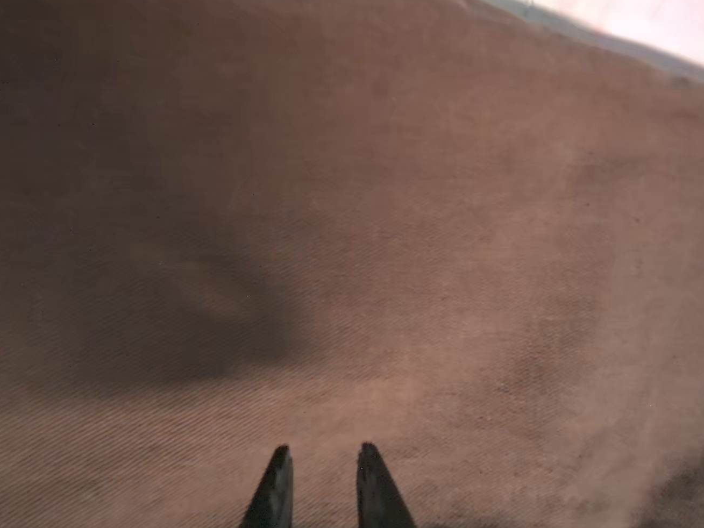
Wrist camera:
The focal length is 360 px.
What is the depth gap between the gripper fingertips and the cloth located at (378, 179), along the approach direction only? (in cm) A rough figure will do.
6 centimeters.
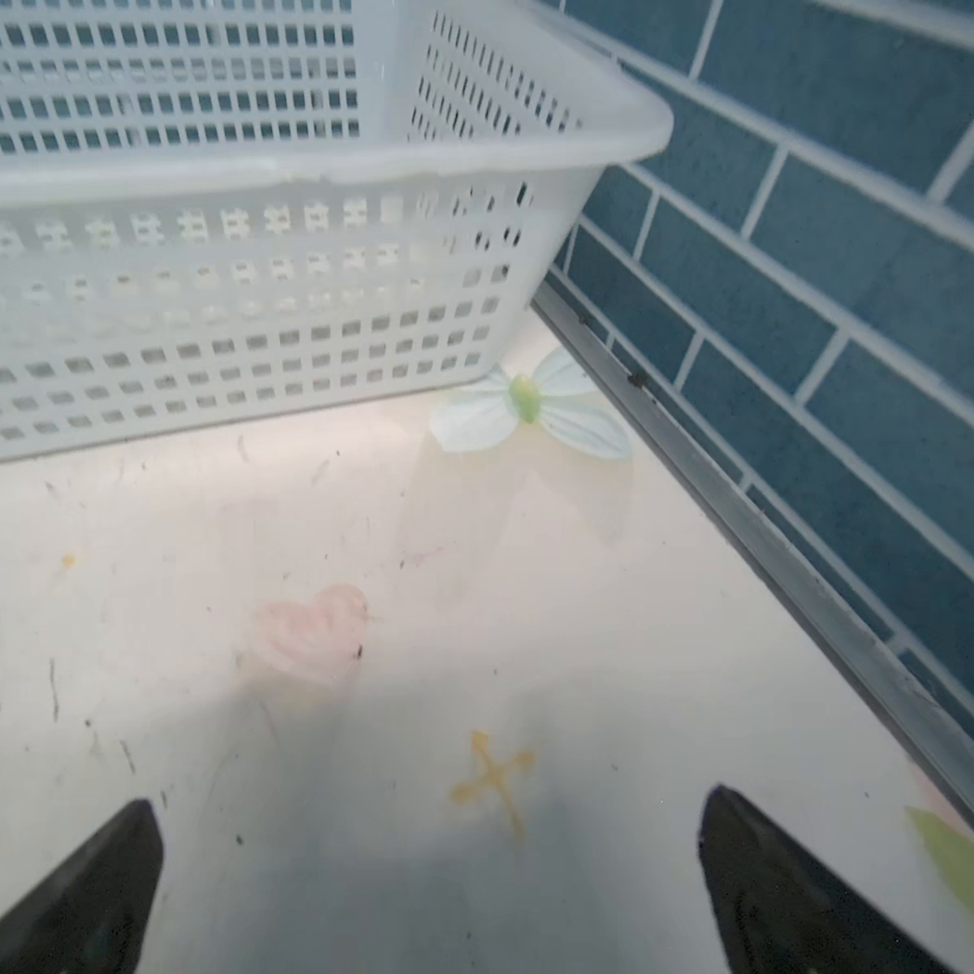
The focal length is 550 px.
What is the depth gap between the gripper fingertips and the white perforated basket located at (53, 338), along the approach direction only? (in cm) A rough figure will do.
10 centimeters.
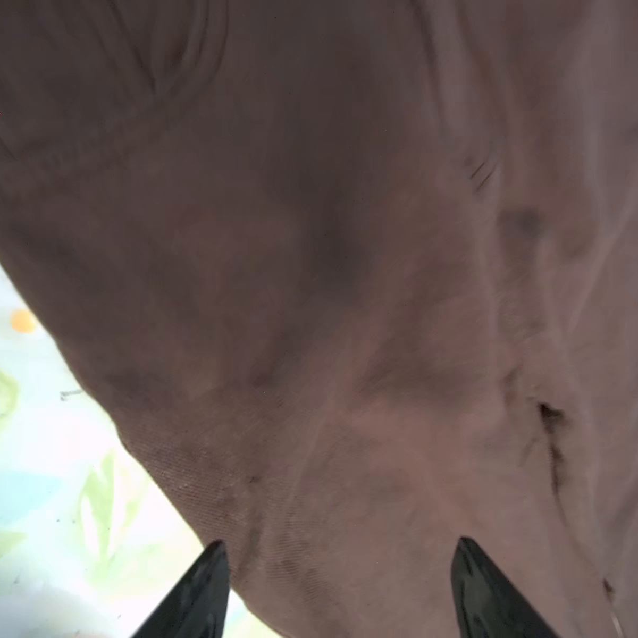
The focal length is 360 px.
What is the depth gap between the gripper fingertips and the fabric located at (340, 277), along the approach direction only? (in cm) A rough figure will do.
9 centimeters.
